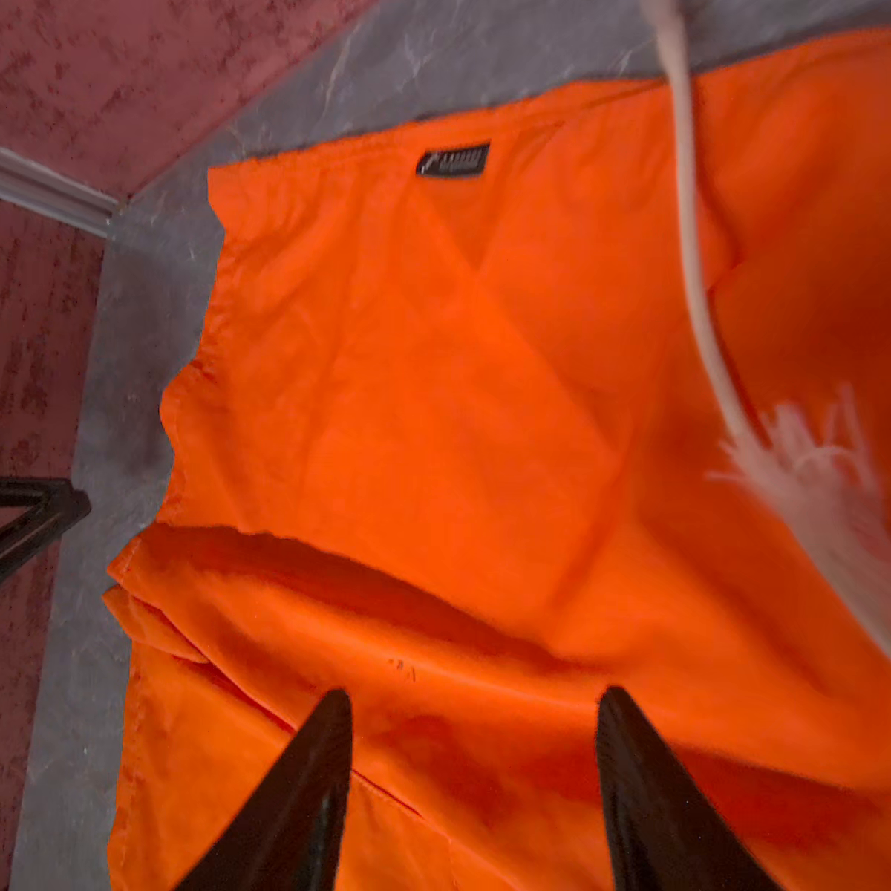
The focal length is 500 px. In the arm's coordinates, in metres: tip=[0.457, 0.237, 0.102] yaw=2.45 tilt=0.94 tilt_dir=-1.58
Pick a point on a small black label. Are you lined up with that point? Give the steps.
Small black label: at (457, 162)
Where the gripper would land, going straight down: (622, 655)
Offset right in the picture ≈ -0.061 m
Offset up in the picture ≈ 0.187 m
Picture right, in the arm's axes = (cos(yaw), sin(yaw)) = (cos(2.45), sin(2.45)) = (-0.770, 0.638)
Picture up, in the arm's axes = (-sin(yaw), cos(yaw)) = (-0.638, -0.770)
Move = offset right × picture right + offset up × picture up = -0.061 × (-0.770, 0.638) + 0.187 × (-0.638, -0.770) = (-0.072, -0.183) m
New position = tip + move = (0.457, 0.237) + (-0.072, -0.183) = (0.385, 0.054) m
Distance to move = √((-0.072)² + (-0.183)²) = 0.197 m
Lined up (within 0.02 m)? 0.197 ≥ 0.02, so no
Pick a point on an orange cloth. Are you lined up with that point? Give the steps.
Orange cloth: at (438, 406)
Where the gripper would land, going straight down: (622, 655)
Offset right in the picture ≈ -0.075 m
Offset up in the picture ≈ 0.084 m
Picture right, in the arm's axes = (cos(yaw), sin(yaw)) = (cos(2.45), sin(2.45)) = (-0.770, 0.638)
Picture up, in the arm's axes = (-sin(yaw), cos(yaw)) = (-0.638, -0.770)
Move = offset right × picture right + offset up × picture up = -0.075 × (-0.770, 0.638) + 0.084 × (-0.638, -0.770) = (0.004, -0.113) m
New position = tip + move = (0.457, 0.237) + (0.004, -0.113) = (0.461, 0.124) m
Distance to move = √(0.004² + (-0.113)²) = 0.113 m
Lined up (within 0.02 m)? 0.113 ≥ 0.02, so no
